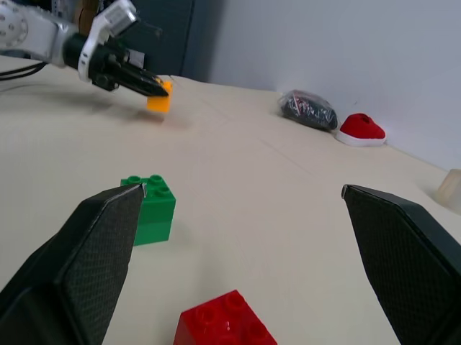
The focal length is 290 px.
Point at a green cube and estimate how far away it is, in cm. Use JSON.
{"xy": [150, 210], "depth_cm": 18.8}
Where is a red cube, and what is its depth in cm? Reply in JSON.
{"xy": [224, 325], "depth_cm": 11.9}
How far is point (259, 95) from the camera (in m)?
0.859
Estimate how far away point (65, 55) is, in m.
0.363
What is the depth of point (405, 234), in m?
0.068
